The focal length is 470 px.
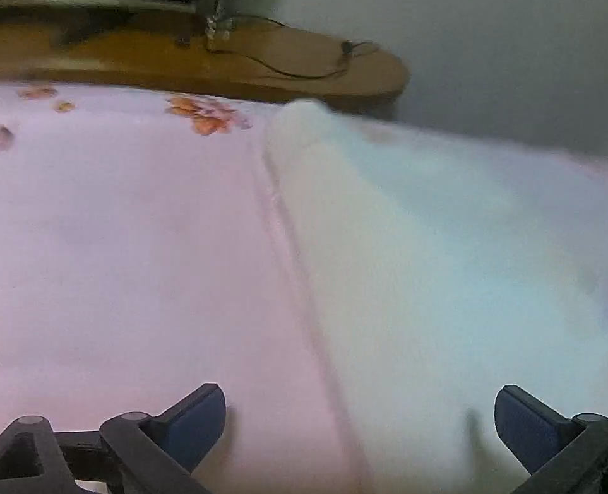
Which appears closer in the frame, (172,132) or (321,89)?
(172,132)

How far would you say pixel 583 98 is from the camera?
132.0cm

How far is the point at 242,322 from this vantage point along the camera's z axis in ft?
0.703

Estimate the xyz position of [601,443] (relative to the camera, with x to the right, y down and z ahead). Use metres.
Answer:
(0.058, 0.039, 0.074)

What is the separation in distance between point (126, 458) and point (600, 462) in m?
0.090

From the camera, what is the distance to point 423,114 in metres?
1.255

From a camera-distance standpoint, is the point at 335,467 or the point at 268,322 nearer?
the point at 335,467

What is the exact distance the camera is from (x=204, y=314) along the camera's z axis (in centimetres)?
21.2

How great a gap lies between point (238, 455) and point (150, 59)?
64.8cm

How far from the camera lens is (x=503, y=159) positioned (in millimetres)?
491

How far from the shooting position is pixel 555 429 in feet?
0.299

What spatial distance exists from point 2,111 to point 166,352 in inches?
10.06

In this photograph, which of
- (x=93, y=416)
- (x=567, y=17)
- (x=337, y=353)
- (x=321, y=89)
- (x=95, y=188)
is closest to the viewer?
(x=93, y=416)

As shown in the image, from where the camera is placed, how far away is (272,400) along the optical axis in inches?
7.31

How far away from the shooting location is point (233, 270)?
0.240 metres

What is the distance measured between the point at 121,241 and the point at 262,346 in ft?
0.303

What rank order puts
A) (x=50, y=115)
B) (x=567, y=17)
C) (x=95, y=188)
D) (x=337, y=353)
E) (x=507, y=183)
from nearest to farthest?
(x=337, y=353)
(x=95, y=188)
(x=50, y=115)
(x=507, y=183)
(x=567, y=17)

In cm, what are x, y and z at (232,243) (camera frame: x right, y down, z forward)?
(-3.9, -0.2, 25.5)

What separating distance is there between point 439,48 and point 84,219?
1.129 m

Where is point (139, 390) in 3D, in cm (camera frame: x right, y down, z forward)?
(-6.5, 5.5, 17.2)

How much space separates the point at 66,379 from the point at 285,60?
0.735 metres

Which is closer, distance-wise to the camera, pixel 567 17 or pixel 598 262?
pixel 598 262

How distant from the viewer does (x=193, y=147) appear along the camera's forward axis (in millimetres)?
322
